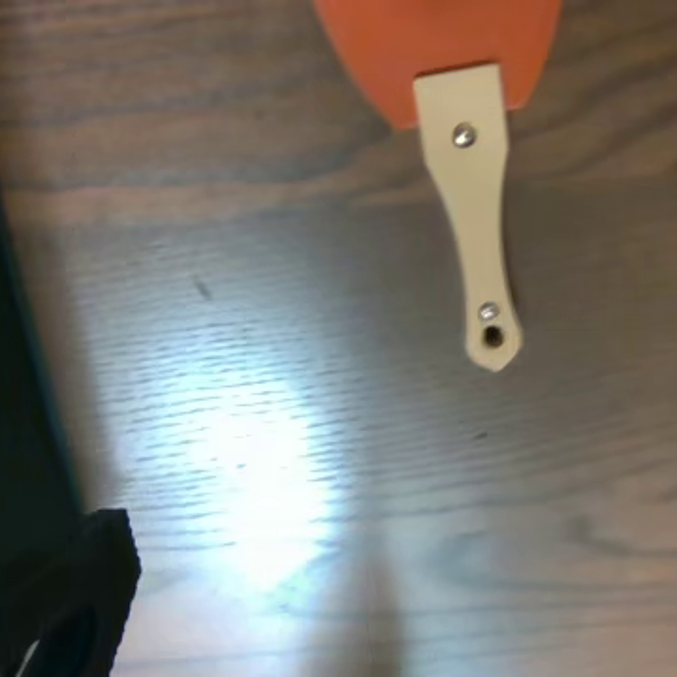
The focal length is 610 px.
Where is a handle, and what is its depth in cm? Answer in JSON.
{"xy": [457, 94], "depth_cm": 23.4}
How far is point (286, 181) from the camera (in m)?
0.256
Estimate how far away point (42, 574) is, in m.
0.074
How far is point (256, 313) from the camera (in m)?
0.274
